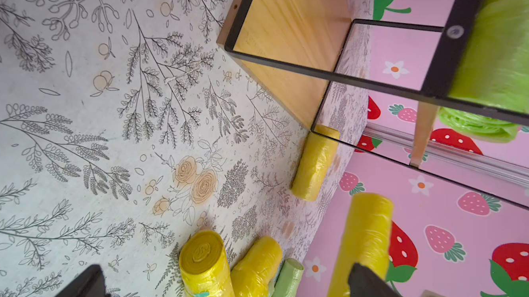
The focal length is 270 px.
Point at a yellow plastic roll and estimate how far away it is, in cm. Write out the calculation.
Pixel: (203, 262)
Opposite edges: (185, 288), (231, 281)
Size in pixels = √((231 - 185)² + (288 - 281)²) = 47 px
True size ≈ 5.2 cm
Distance = focal length × true size / size in pixels = 270 × 5.2 / 47 = 29.9 cm
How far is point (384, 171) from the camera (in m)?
0.84
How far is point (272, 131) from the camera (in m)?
0.38
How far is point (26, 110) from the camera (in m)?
0.15
